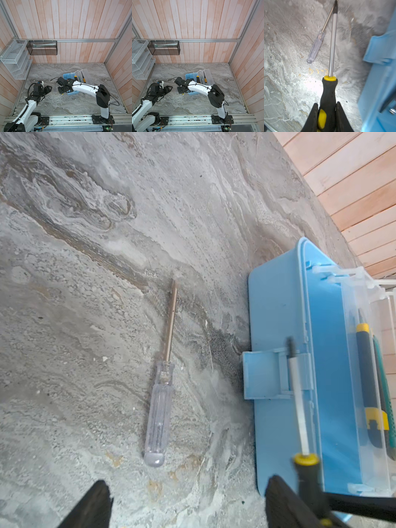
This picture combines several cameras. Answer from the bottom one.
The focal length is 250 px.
Under 5 inches from my fingertips to the knife near [368, 381]? -> No
